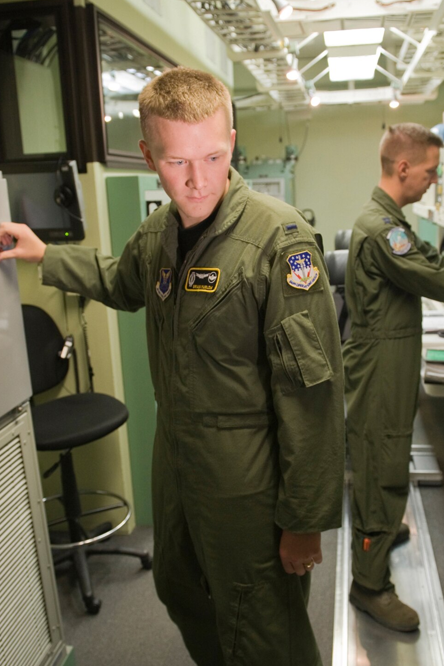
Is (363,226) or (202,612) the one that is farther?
(363,226)

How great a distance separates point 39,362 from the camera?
2700mm

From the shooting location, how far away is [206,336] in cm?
131

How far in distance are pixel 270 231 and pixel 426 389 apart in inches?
70.7

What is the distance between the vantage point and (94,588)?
2.67 meters

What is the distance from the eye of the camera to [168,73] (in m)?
1.28

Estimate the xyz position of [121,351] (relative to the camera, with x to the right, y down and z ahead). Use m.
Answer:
(-0.50, 0.09, 2.95)

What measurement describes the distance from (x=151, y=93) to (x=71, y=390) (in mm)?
1934

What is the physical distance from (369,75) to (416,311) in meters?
3.06

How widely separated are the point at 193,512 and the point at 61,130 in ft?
6.63

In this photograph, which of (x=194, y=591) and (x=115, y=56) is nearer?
(x=194, y=591)

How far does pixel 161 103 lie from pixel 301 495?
89 cm

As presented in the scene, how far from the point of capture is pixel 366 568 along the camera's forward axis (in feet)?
7.39

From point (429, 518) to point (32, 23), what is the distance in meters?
3.03

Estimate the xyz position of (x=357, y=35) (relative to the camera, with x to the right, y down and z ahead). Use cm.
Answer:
(78, -170, 336)

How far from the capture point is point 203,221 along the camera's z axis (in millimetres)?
1399

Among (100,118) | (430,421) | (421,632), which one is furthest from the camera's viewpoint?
(430,421)

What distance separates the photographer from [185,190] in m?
1.27

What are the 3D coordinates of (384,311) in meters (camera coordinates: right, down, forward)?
(0.61, -0.08, 2.19)

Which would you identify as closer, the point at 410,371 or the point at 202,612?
the point at 202,612

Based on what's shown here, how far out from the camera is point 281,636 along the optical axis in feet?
4.56

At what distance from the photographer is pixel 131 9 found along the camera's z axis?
10.3 feet

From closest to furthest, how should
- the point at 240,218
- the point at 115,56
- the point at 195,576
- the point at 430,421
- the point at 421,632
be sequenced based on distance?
1. the point at 240,218
2. the point at 195,576
3. the point at 421,632
4. the point at 115,56
5. the point at 430,421
